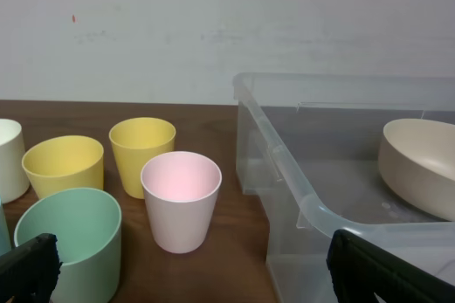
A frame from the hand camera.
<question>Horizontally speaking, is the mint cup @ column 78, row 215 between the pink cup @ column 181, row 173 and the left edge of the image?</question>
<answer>yes</answer>
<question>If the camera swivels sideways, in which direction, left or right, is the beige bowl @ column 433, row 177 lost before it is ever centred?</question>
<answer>left</answer>
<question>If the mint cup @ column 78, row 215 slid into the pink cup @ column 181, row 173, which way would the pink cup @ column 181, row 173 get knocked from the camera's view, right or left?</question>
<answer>right</answer>
